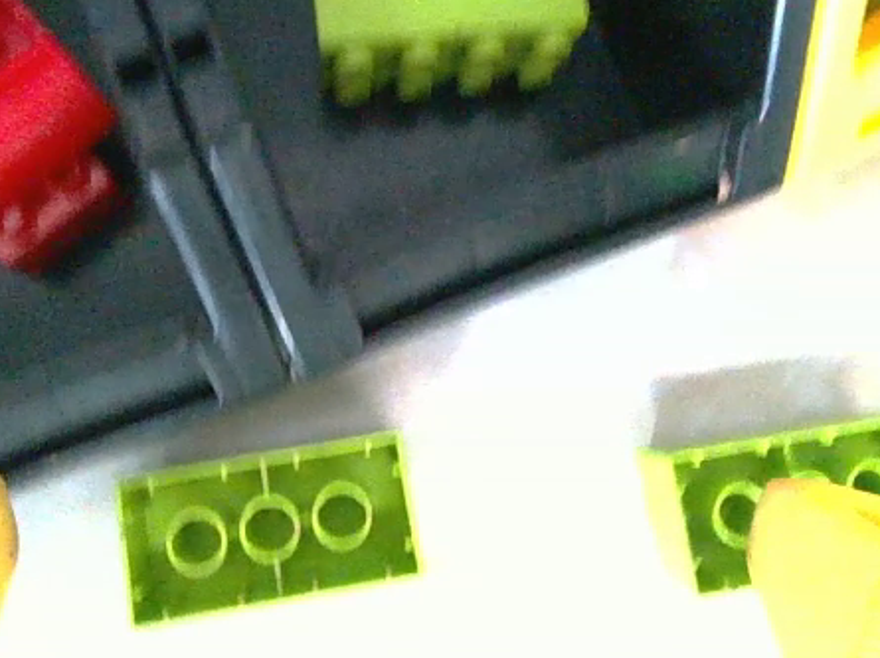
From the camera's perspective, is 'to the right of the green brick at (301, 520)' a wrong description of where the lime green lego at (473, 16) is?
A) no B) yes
A
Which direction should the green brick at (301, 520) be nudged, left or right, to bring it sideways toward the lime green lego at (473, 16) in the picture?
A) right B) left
A
